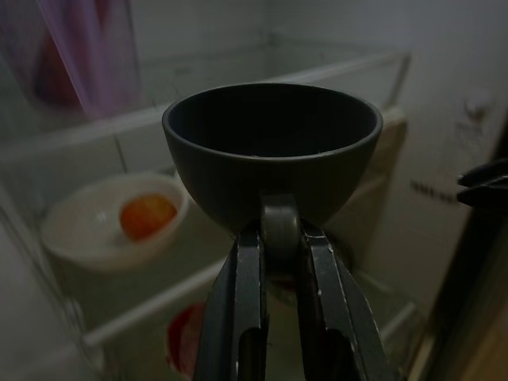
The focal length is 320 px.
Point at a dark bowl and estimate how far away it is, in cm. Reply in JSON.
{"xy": [246, 142], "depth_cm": 19.4}
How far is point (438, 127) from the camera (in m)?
0.43
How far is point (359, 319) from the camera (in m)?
0.07
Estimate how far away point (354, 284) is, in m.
0.07
